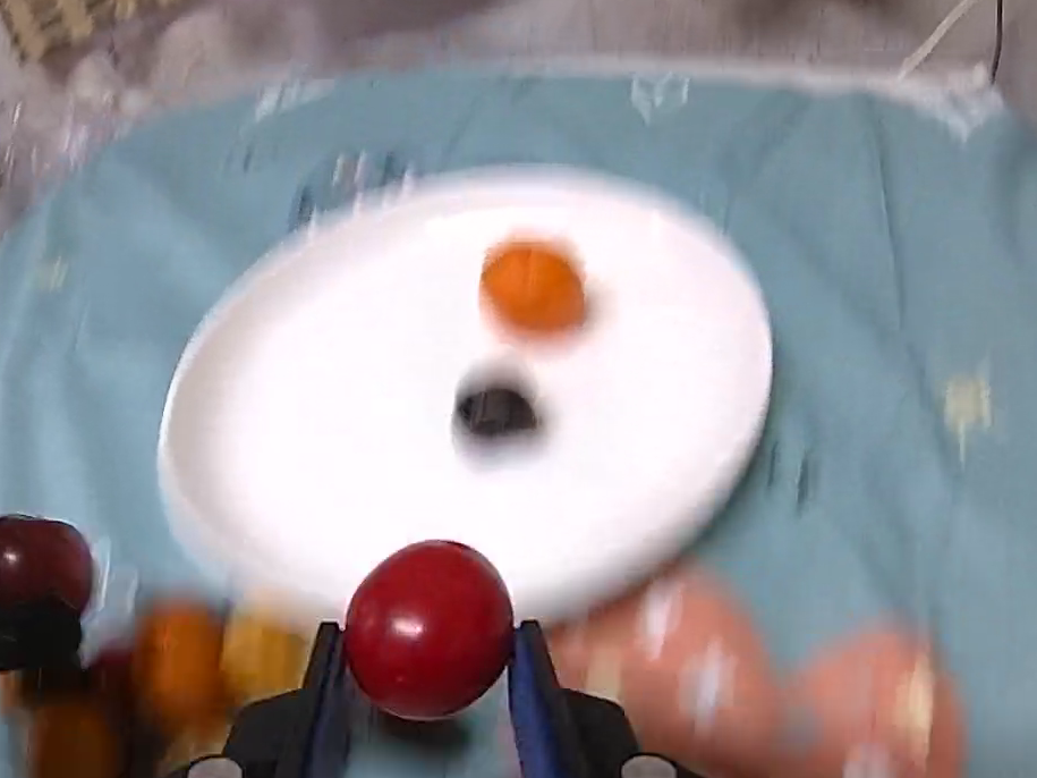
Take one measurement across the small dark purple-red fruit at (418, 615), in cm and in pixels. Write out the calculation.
True span ≈ 2.9 cm
Edge pixels: (383, 562), (475, 700)
Span in pixels = √((475 - 383)² + (700 - 562)²) = 166 px
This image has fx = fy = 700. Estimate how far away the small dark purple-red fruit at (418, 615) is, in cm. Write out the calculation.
Depth = focal length · true span / span in pixels = 700 · 2.9 / 166 = 12.2 cm
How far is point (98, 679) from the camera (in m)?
0.224
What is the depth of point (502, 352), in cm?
31.0
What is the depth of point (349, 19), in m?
0.943
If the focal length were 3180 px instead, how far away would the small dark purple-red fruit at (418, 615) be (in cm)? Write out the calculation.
Depth = focal length · true span / span in pixels = 3180 · 2.9 / 166 = 55.6 cm
